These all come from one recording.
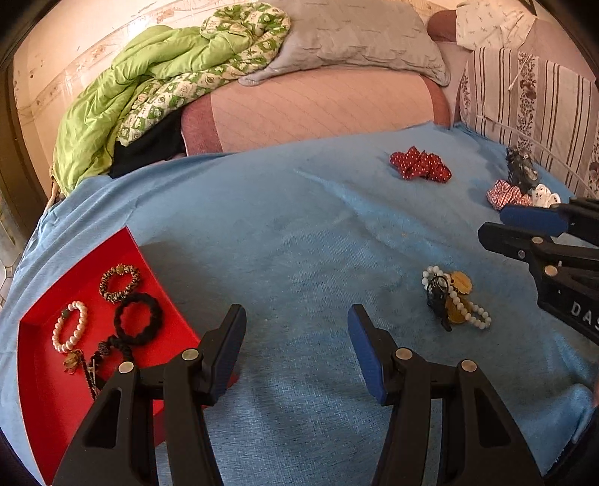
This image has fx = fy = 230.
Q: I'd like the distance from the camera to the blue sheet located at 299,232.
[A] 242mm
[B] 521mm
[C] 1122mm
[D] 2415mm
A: A
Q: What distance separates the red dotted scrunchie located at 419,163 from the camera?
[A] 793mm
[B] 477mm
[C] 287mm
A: C
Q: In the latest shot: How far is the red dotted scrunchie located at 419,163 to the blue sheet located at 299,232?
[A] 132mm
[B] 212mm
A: B
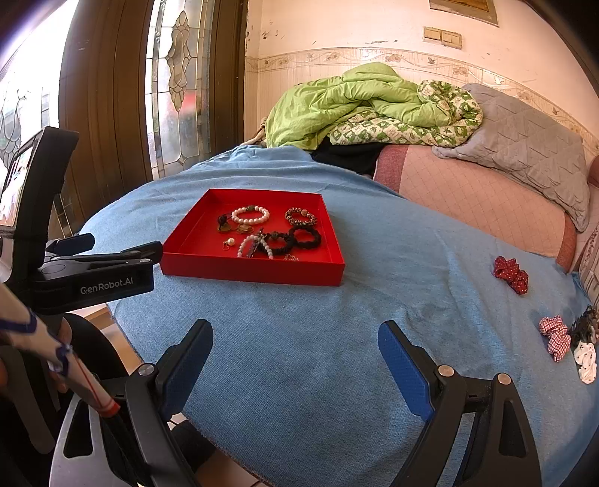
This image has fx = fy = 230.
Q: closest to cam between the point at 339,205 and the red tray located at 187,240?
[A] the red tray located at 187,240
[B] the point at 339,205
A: A
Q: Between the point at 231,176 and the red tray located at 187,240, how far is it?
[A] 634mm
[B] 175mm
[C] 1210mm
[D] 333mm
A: D
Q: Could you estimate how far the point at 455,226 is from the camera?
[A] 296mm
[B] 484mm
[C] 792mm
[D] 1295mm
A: B
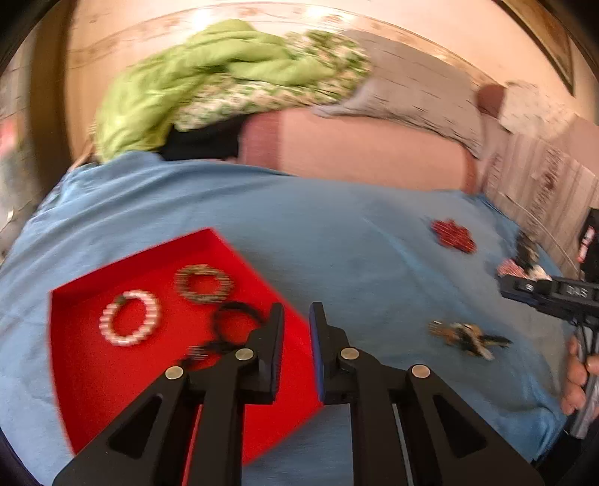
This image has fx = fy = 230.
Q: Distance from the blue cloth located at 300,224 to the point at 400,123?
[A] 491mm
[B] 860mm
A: A
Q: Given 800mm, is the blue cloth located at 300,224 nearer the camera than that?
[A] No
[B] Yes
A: B
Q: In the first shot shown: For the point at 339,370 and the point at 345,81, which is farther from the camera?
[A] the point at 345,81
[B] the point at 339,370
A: A
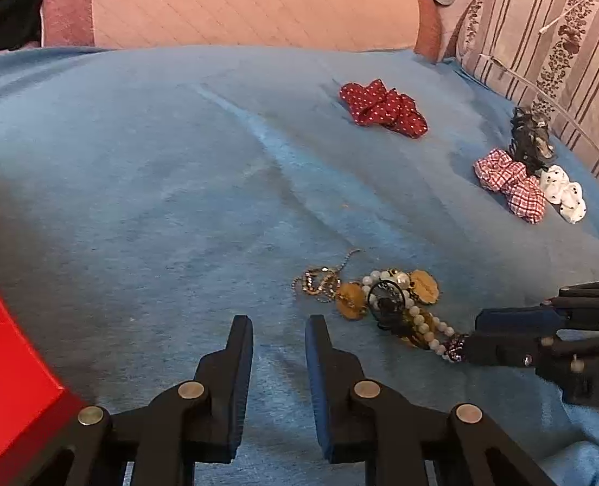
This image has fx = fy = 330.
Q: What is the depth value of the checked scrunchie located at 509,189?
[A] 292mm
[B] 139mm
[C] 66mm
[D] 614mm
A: A
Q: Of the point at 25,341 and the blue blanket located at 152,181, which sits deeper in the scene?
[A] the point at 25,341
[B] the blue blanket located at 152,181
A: B
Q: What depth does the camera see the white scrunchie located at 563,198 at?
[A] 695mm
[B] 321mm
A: B
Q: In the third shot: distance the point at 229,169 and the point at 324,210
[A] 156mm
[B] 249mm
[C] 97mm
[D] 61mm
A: B
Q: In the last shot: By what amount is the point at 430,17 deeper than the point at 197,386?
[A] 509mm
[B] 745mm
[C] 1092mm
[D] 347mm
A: A
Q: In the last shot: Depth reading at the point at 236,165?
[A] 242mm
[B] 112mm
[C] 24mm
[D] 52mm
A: A
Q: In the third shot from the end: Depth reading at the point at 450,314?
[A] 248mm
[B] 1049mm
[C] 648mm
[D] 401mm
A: A
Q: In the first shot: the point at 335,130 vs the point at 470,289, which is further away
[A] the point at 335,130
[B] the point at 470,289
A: A
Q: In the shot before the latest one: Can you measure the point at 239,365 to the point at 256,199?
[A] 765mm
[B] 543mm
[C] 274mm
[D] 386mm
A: D
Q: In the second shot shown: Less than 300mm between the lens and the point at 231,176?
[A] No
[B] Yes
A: A
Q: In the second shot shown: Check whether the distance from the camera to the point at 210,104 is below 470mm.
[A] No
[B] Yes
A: A
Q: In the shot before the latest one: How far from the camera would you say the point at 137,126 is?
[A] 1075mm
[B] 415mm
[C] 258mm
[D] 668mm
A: B
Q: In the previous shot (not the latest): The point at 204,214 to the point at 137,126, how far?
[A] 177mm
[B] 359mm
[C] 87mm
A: B
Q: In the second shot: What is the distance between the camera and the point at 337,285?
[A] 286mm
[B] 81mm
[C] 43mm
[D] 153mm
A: A
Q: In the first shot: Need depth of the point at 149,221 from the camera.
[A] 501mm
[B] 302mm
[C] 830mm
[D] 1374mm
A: B
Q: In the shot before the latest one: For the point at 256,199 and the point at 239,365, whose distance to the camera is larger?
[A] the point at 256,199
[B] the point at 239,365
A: A
